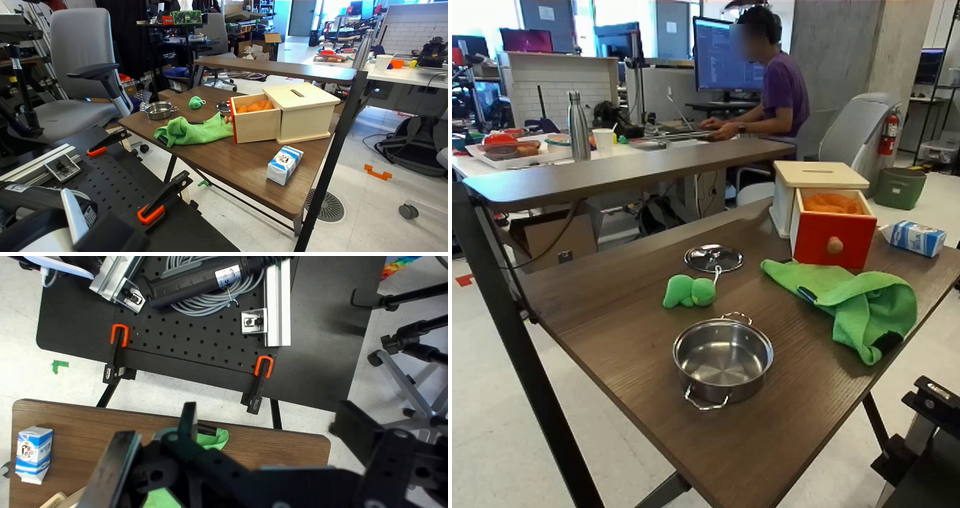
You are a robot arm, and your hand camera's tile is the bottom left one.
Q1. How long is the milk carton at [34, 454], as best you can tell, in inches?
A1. It measures roughly 4.1 inches.

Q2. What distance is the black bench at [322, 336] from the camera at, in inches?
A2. That's 18.9 inches.

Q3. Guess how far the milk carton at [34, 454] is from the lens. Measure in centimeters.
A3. 45.6 centimeters or so.

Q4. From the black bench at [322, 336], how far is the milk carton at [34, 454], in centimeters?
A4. Best guess: 56.2 centimeters.

